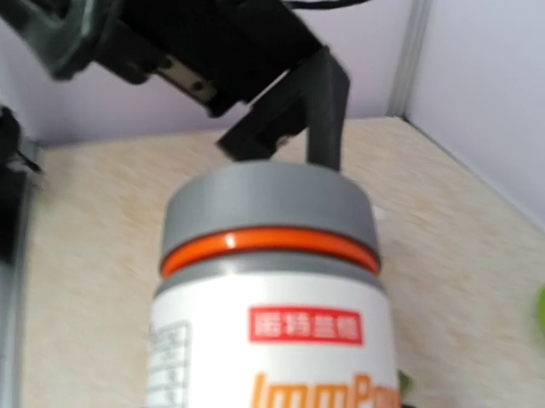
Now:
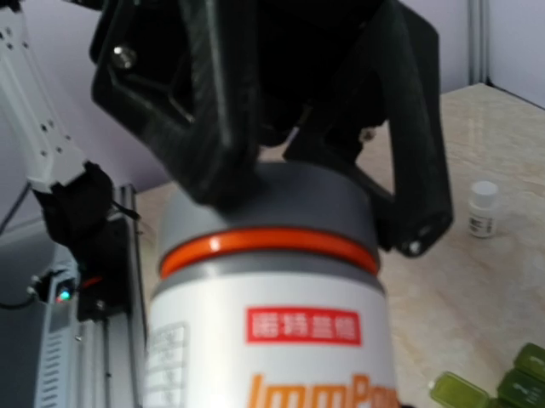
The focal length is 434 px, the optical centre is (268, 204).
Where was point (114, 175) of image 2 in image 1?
[26, 126]
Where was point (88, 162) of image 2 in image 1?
[4, 107]
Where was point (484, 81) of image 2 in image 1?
[400, 115]
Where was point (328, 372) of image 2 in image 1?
moved
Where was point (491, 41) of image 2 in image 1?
[416, 81]
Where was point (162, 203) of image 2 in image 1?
[67, 164]
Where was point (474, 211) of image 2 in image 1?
hidden
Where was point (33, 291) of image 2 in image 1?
out of view
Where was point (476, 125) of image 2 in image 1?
[382, 154]
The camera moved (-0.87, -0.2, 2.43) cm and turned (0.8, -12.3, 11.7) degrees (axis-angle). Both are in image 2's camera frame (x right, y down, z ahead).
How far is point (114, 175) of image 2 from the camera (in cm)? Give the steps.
In image 1: (26, 126)
Lens distortion: too large to triangulate
Depth ≈ 74.6 cm
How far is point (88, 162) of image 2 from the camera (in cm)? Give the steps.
In image 1: (4, 107)
Lens distortion: too large to triangulate
Depth ≈ 47.7 cm
